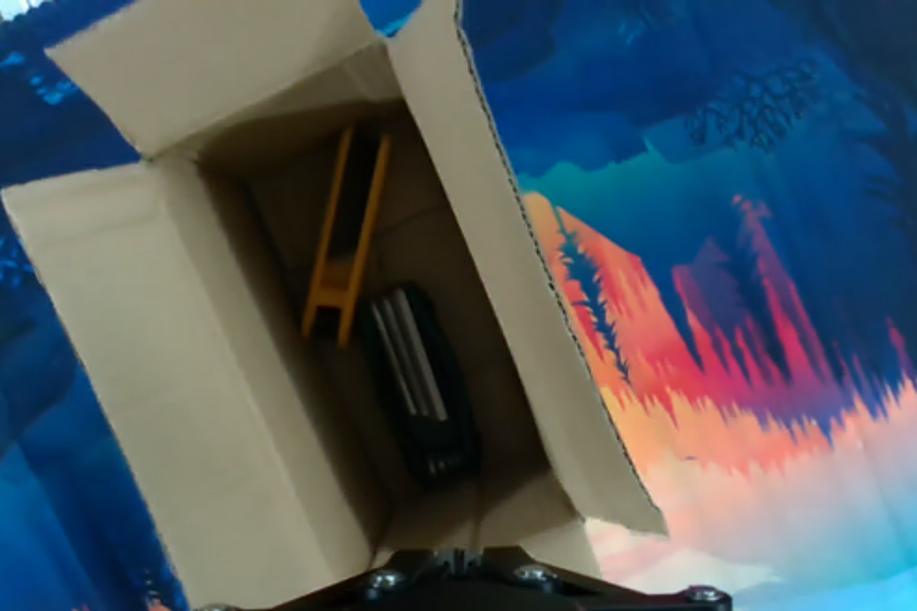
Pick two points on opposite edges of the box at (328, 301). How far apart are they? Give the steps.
Actual size ≈ 16.5 cm
Opposite edges: (99, 394), (526, 222)
Apparent size = √((526 − 99)² + (394 − 222)²) = 460 px
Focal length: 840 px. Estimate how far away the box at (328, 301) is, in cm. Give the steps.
Distance = focal length × actual size ÷ apparent size = 840 × 16.5 ÷ 460 = 30.1 cm
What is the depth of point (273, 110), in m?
0.354
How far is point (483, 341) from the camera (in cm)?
47.2
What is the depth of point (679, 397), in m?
0.488
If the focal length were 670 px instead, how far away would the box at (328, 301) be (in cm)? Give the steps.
Distance = focal length × actual size ÷ apparent size = 670 × 16.5 ÷ 460 = 24.0 cm
